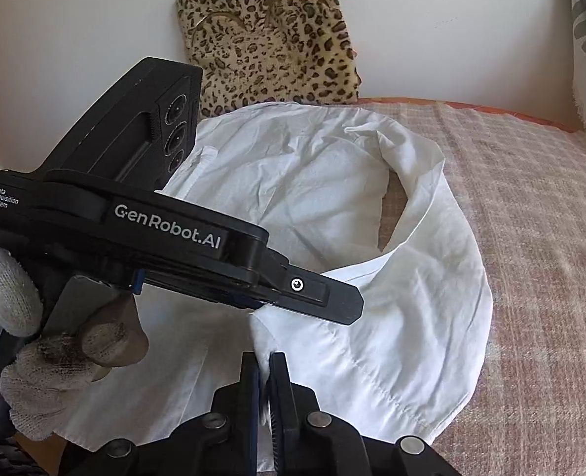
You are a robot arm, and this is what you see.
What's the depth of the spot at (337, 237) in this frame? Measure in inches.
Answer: 9.4 in
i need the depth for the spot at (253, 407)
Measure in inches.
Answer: 3.2 in
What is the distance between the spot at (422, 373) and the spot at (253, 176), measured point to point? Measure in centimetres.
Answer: 25.7 cm
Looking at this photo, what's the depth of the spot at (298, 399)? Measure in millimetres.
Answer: 87 mm
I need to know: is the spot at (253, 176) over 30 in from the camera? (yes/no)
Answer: No
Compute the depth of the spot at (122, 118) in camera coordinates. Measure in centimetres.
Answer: 9.5 cm
